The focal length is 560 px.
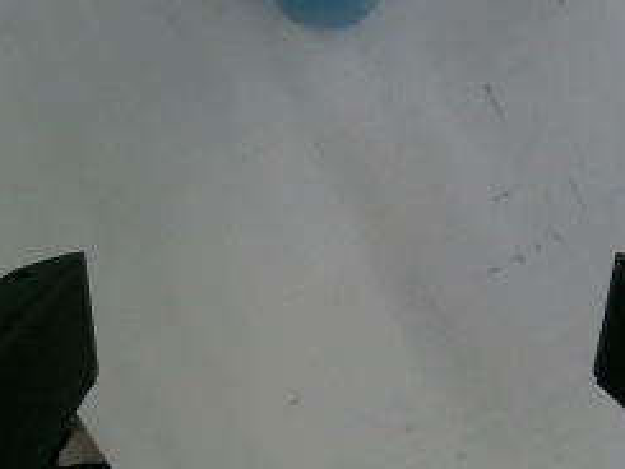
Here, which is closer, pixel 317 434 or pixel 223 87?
pixel 223 87

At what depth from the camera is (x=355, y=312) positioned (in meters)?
0.25

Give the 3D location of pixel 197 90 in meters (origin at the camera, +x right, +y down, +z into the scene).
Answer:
(-0.049, -0.062, 0.236)

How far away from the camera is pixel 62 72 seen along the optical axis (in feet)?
0.78

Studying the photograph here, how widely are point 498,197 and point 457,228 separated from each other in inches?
0.82

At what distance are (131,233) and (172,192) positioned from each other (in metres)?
0.03

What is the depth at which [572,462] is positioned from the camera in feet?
0.83

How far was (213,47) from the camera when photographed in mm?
233

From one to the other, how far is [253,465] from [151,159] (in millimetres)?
152

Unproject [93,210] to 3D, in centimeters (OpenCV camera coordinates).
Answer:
(-10.0, -1.1, 24.8)

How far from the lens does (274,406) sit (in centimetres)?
25.8

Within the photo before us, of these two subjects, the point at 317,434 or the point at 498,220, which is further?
the point at 317,434

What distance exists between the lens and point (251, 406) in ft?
0.85

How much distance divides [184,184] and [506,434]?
0.602ft

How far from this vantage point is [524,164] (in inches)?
9.17

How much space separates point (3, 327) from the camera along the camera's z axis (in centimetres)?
6.9

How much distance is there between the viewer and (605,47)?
0.22 metres

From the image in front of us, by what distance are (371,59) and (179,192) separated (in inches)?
3.91

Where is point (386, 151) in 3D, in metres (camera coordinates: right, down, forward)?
(0.031, -0.035, 0.236)

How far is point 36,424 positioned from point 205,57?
0.19m

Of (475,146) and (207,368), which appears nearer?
(475,146)
